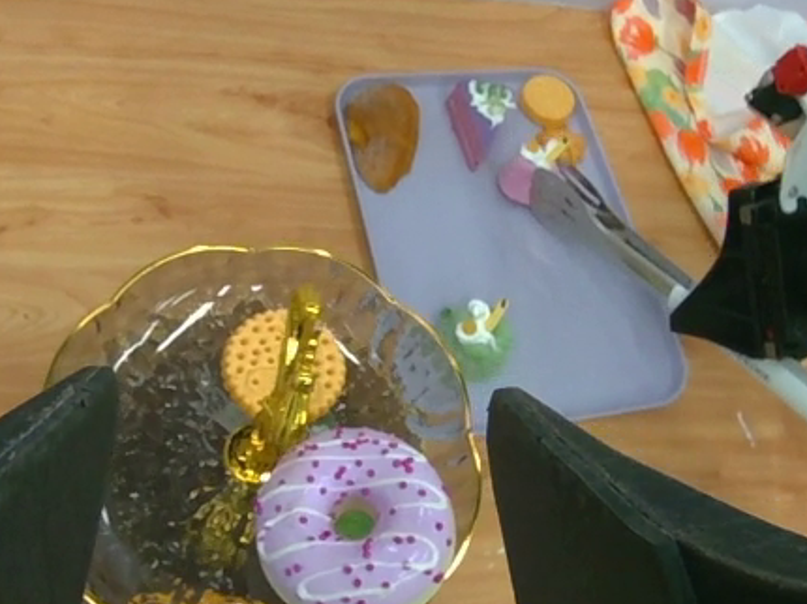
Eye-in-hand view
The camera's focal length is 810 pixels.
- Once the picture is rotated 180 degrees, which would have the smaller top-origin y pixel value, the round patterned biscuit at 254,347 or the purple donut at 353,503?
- the purple donut
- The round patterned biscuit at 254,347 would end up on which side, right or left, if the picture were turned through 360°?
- left
